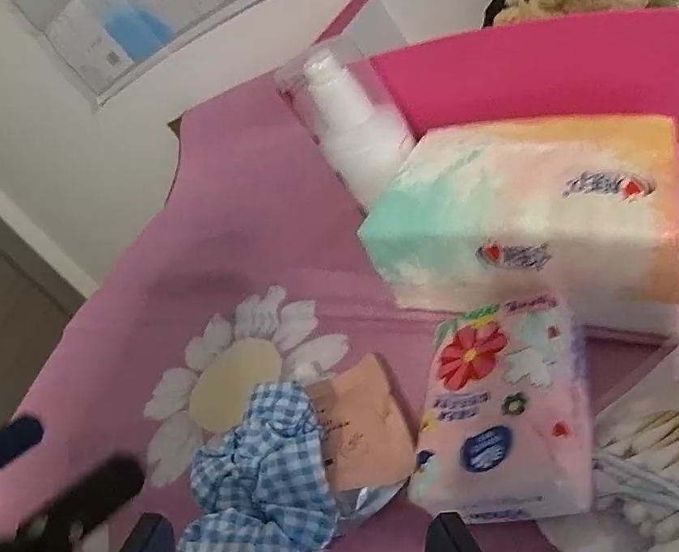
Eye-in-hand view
Distance from the large tissue pack seen at (532,221) to the spot at (74,280)? Report lengths in inches. Number only.
Answer:
57.8
Is the camera closer to the spot at (394,103) than to the large tissue pack seen at (532,221)? Yes or no?
Answer:
No.
depth of the small beige packet seen at (370,431)
Report lengths in inches. Number only.
Answer:
7.2
From the viewpoint of this shot, is the flowered tissue packet seen at (501,414) under 3.7 in away? Yes or no?
Answer:
No.
What is the depth value of the blue-and-white checked scrunchie seen at (265,486)? Report lengths in inches. Number only.
Answer:
5.9
Quick one: depth of the pink box seen at (622,92)? Report lengths in inches. Number only.
Answer:
7.4
Does the spot at (451,263) appear deeper in the image than the white pump bottle seen at (355,123)? Yes or no?
Answer:
No.
